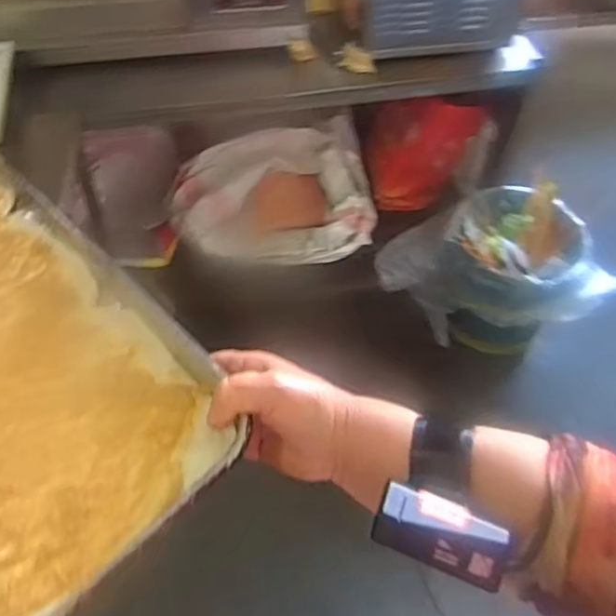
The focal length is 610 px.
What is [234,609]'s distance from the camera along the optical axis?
1315 millimetres

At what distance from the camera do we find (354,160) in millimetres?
1610

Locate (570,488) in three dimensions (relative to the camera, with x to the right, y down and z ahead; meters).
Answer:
(0.144, 0.094, 0.367)

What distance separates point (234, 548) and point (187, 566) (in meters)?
0.096

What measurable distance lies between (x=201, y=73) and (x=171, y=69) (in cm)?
6.8

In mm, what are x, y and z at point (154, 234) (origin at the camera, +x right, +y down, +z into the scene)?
(-380, -189, 1478)

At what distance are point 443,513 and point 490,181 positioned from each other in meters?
1.409

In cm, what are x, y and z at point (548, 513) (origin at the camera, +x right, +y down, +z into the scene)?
(13.1, 10.7, 36.8)

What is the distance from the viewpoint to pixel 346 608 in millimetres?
1311

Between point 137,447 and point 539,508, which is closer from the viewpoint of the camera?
point 539,508

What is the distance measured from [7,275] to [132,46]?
0.903 m

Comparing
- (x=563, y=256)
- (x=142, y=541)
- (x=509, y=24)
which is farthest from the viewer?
(x=563, y=256)

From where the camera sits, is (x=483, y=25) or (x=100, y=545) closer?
(x=100, y=545)

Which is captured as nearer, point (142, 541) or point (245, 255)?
point (142, 541)

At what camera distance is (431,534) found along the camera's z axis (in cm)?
35.5

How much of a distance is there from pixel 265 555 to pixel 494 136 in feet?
3.617

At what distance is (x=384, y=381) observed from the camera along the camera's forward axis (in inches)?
64.51

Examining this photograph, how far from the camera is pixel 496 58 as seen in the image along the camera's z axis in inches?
49.05

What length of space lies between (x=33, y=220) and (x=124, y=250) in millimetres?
1059

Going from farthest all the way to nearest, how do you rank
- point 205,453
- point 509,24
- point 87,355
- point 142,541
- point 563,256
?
point 563,256 > point 509,24 > point 87,355 > point 205,453 > point 142,541

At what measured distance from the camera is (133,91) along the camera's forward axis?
1303mm

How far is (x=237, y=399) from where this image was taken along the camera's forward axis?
39.2cm

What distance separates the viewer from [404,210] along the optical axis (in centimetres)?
179.4
